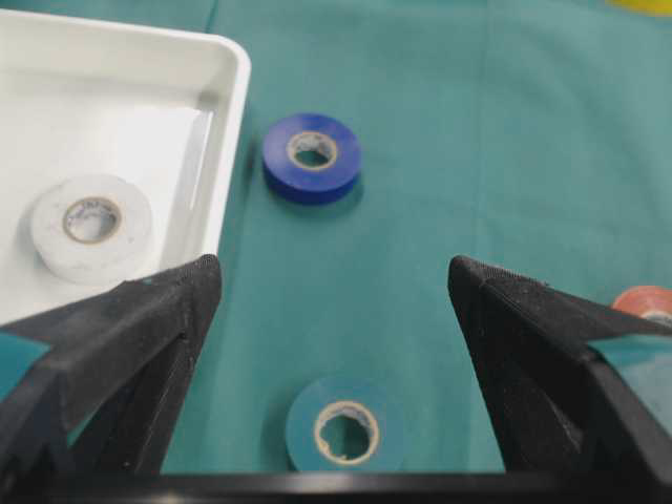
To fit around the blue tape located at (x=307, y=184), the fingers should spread 2.8 in.
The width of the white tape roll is 2.9 in.
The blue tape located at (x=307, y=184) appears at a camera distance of 18.8 in.
